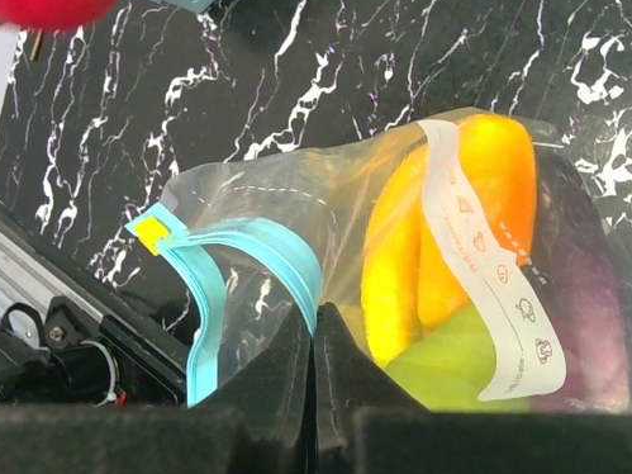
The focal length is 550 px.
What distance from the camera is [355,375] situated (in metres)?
0.093

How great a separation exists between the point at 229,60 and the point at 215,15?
42 mm

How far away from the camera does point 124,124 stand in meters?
0.531

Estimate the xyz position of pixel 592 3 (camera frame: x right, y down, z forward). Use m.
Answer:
(0.167, -0.141, 0.329)

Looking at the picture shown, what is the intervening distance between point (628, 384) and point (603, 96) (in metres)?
0.171

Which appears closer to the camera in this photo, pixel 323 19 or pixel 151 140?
pixel 323 19

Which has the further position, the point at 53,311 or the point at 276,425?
the point at 53,311

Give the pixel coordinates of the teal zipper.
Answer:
(207, 313)

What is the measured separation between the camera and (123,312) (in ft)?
1.773

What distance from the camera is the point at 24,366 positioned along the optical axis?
1.432 feet

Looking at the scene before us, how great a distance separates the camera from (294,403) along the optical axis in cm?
8.1

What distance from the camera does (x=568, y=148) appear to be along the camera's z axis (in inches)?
13.32

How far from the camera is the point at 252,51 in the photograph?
45.3cm

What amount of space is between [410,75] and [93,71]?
337 millimetres

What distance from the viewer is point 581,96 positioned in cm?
33.4

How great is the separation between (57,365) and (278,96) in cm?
29.8

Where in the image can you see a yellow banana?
(388, 274)

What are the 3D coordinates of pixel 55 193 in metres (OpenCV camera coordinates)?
(-0.279, -0.047, 0.587)

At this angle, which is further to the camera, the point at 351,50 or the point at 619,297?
the point at 351,50
